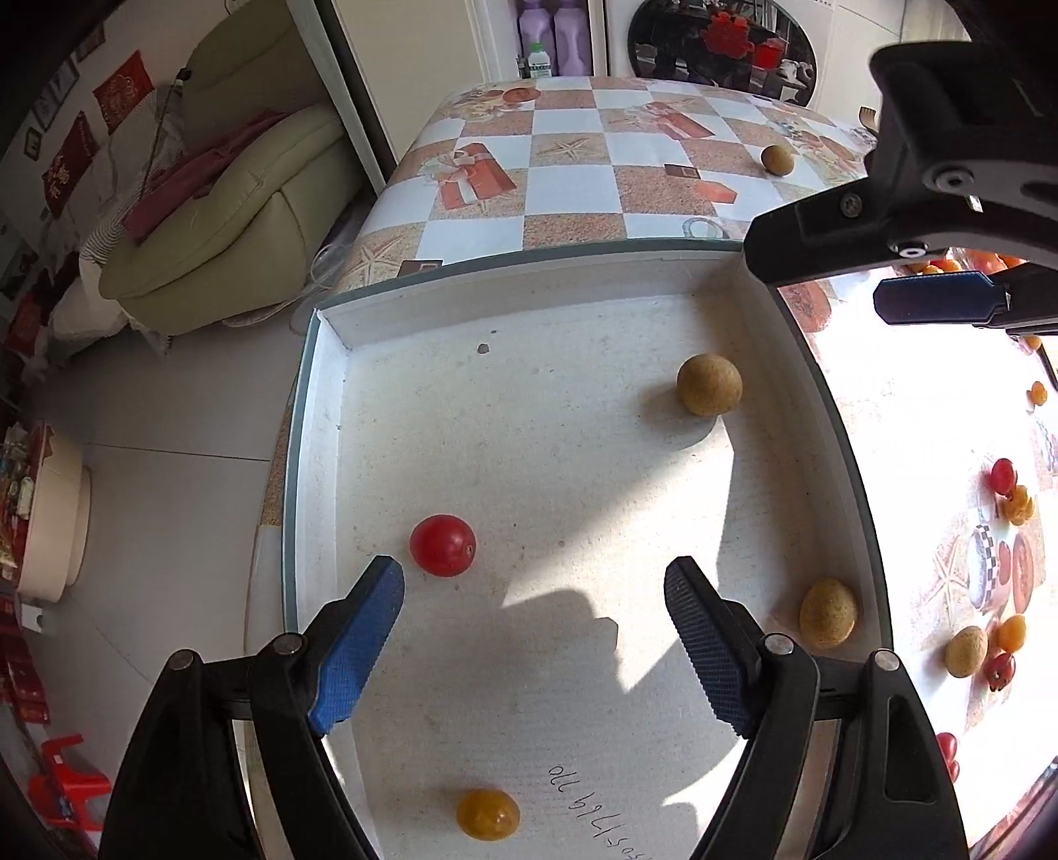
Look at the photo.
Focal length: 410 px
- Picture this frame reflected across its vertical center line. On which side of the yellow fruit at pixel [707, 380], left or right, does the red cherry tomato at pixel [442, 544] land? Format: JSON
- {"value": "right"}
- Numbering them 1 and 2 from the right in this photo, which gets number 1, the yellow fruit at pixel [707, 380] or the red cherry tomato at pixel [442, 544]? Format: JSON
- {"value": "the yellow fruit"}
